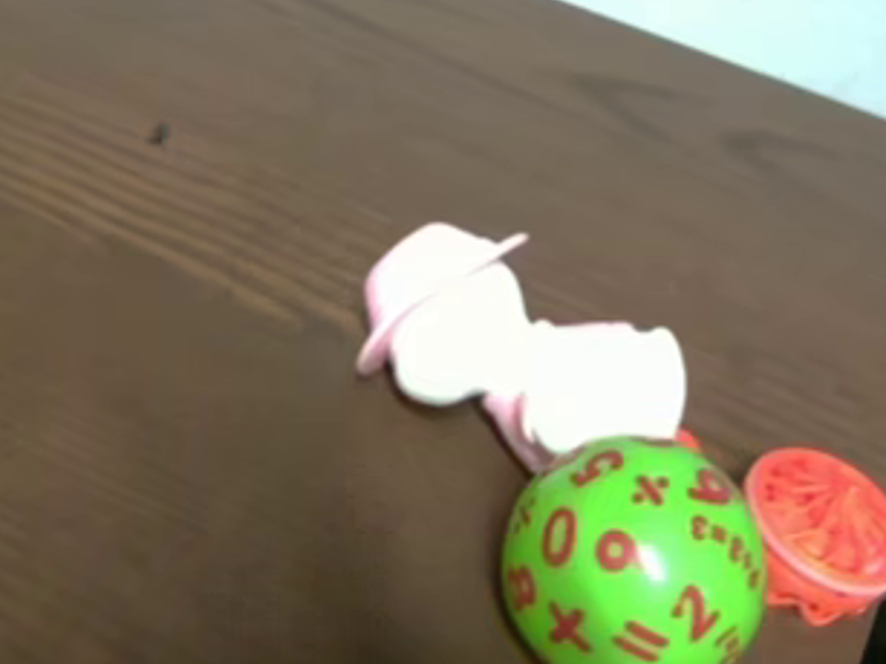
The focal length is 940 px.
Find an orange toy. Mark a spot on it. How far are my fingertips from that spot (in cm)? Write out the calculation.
Where the fingertips would meet: at (388, 647), depth ≈ 9.5 cm
Orange toy: at (832, 526), depth ≈ 28.1 cm
Forward = object depth - fingertip depth = 28.1 - 9.5 = 18.6 cm
Right of the fingertips ≈ 13.2 cm
Down from the fingertips ≈ 3.0 cm
Total distance = √(forward² + right² + down²) = √(18.6² + 13.2² + 3.0²) = 23.0 cm
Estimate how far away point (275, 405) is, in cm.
29.8
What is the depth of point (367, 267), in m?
0.357
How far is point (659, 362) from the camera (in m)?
0.282
